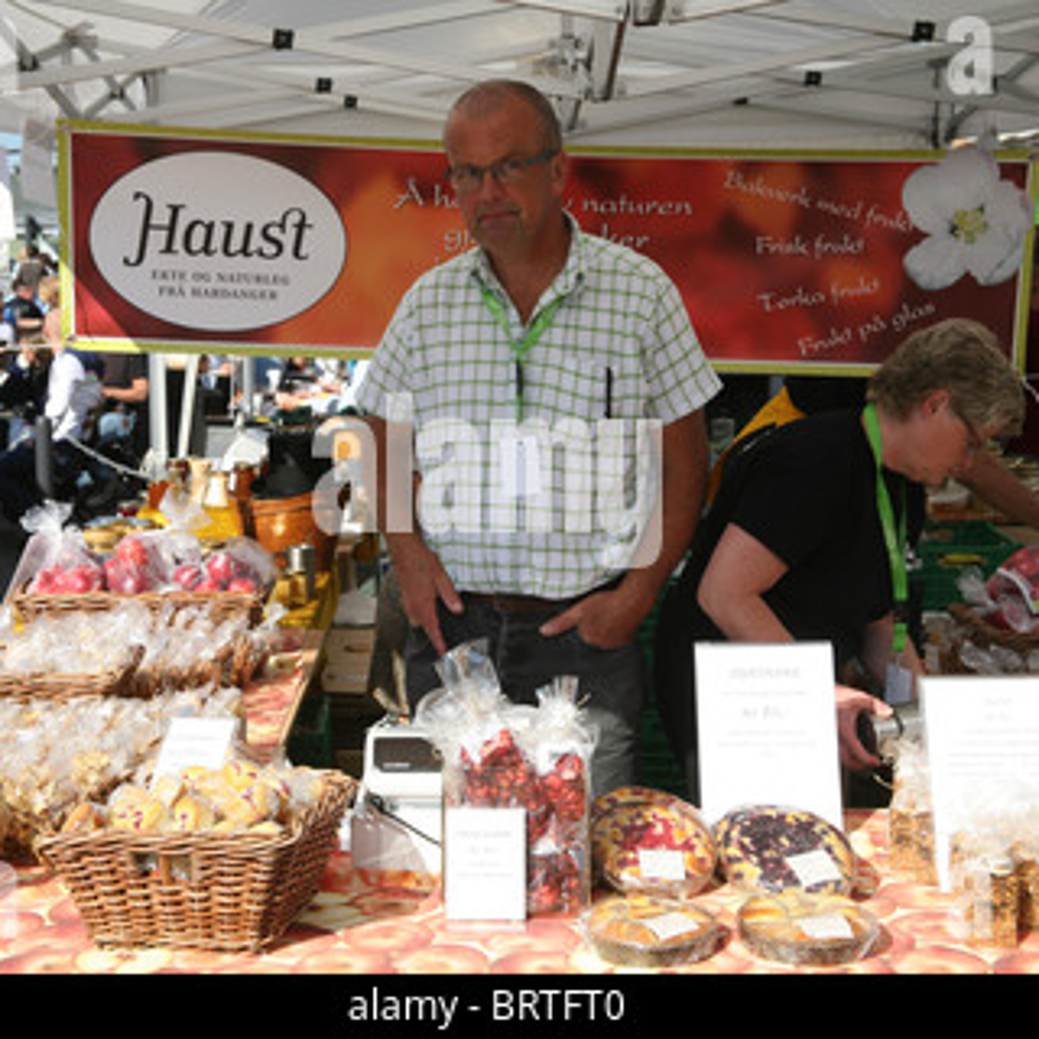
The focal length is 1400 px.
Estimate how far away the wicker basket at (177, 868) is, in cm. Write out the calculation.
Opposite edges: (43, 864), (357, 785)
True size ≈ 40.7 cm
Size in the image = √((357 − 43)² + (864 − 785)²) = 324 px
Depth = focal length × true size ÷ size in the image = 1400 × 40.7 ÷ 324 = 175.9 cm
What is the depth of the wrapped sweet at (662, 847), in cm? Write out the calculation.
Opposite edges: (591, 843), (714, 843)
True size ≈ 17.4 cm
Size in the image = 714 − 591 = 123 px
Depth = focal length × true size ÷ size in the image = 1400 × 17.4 ÷ 123 = 198.0 cm
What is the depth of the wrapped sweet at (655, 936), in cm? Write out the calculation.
Opposite edges: (583, 931), (726, 931)
True size ≈ 18.1 cm
Size in the image = 726 − 583 = 143 px
Depth = focal length × true size ÷ size in the image = 1400 × 18.1 ÷ 143 = 177.2 cm
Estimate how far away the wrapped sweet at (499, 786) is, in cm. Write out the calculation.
Opposite edges: (480, 640), (513, 922)
True size ≈ 38.0 cm
Size in the image = √((513 − 480)² + (922 − 640)²) = 284 px
Depth = focal length × true size ÷ size in the image = 1400 × 38.0 ÷ 284 = 187.3 cm
